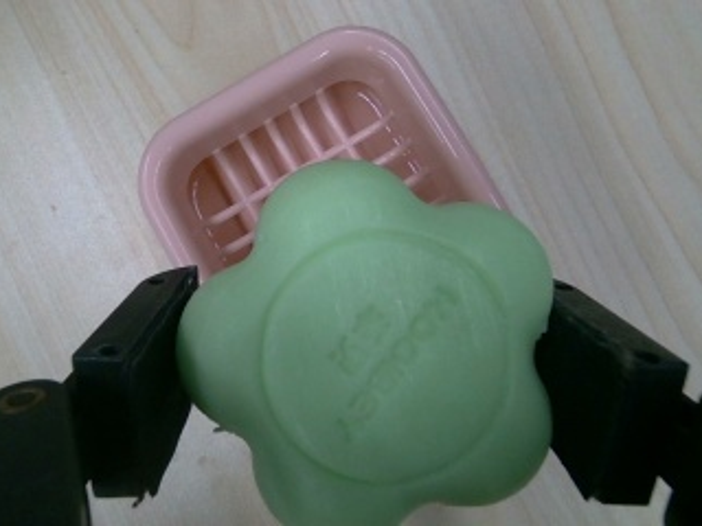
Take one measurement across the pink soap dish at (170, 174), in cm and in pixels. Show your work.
True span: about 8.4 cm
Edge pixels: (139, 183), (447, 111)
Span in pixels = sqrt((447 - 139)^2 + (183 - 111)^2) = 316 px
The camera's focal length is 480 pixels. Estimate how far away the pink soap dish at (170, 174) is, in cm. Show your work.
Distance from the camera = focal length * true span / span in pixels = 480 * 8.4 / 316 = 12.8 cm
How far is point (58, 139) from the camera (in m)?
0.16
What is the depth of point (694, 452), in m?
0.06
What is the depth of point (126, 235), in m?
0.16
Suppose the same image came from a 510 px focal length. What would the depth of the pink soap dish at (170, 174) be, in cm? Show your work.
Distance from the camera = focal length * true span / span in pixels = 510 * 8.4 / 316 = 13.6 cm
